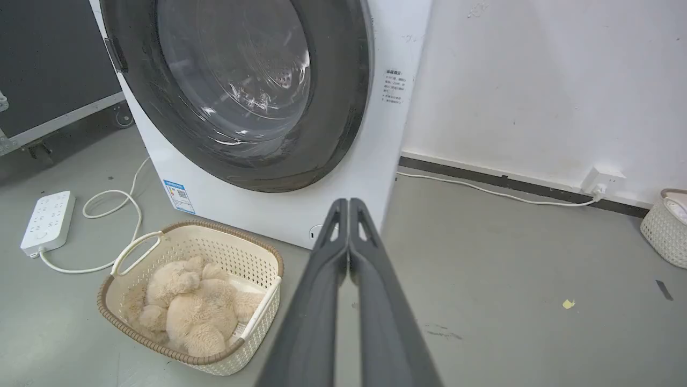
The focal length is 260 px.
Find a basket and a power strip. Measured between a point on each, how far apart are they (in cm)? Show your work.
Basket: pixel (249, 258), depth ≈ 58.6 cm
Power strip: pixel (51, 216), depth ≈ 73.3 cm
Offset in the image plane ≈ 65.1 cm
Depth offset = 73.3 - 58.6 = 14.7 cm
Total distance = sqrt(offset in the image plane^2 + depth offset^2) = sqrt(65.1^2 + 14.7^2) = 66.7 cm
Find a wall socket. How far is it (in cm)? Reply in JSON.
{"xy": [604, 176], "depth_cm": 83.0}
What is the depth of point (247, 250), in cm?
57.5
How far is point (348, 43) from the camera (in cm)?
33.7
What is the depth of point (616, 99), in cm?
72.7
